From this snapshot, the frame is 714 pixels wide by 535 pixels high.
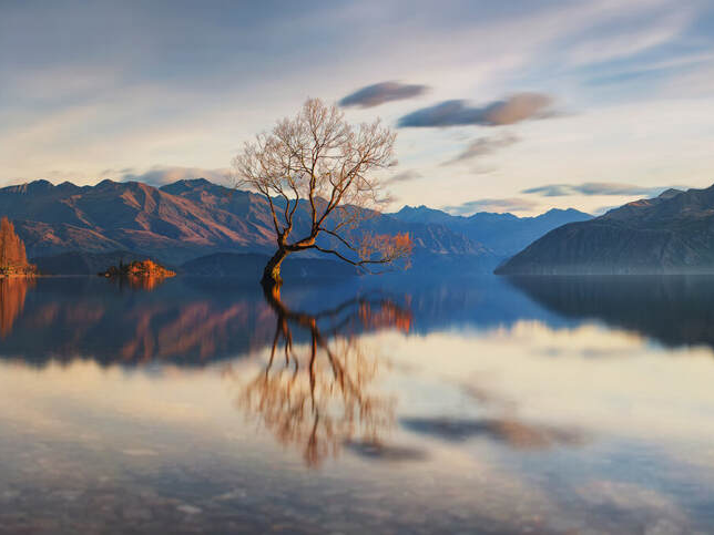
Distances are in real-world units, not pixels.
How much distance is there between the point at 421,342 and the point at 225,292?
124ft

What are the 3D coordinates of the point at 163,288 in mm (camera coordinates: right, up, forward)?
(-20296, -2217, 62607)

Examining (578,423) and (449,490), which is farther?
(578,423)

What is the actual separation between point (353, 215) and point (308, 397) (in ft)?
141

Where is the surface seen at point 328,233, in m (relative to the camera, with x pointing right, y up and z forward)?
(-2.44, 2.92, 51.77)

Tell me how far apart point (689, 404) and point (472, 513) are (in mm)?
6552

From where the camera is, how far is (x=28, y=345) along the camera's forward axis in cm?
1552

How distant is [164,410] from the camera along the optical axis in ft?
28.9

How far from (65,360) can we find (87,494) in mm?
8685

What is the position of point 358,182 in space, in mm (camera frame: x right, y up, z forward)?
(97, 7216, 51627)

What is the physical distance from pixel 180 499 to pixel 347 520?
1.54 m

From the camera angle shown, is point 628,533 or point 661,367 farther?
point 661,367

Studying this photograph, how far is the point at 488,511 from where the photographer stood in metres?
5.41

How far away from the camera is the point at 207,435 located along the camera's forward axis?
7426 millimetres

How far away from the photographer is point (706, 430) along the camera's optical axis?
857 cm

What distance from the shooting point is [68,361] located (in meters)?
13.0

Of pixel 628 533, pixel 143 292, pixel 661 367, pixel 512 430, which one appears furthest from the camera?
pixel 143 292

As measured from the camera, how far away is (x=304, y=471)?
20.2 feet

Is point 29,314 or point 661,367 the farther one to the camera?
point 29,314

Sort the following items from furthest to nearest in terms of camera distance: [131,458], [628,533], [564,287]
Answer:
[564,287]
[131,458]
[628,533]

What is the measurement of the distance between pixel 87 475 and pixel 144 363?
24.2ft

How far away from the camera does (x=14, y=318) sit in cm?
2299

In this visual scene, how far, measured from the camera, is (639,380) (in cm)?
1255
